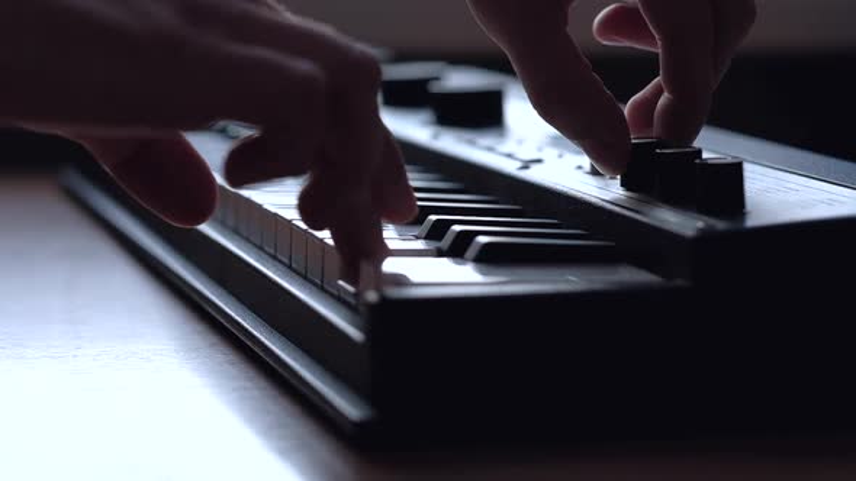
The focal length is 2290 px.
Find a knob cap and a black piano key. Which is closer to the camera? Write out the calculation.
Knob cap: pixel (467, 103), depth ≈ 142.3 cm
Black piano key: pixel (538, 251), depth ≈ 100.6 cm
Compare the depths: 100.6 < 142.3
Answer: black piano key
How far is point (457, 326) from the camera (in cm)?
91.1
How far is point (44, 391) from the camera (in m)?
1.040
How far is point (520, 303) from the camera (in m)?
0.918
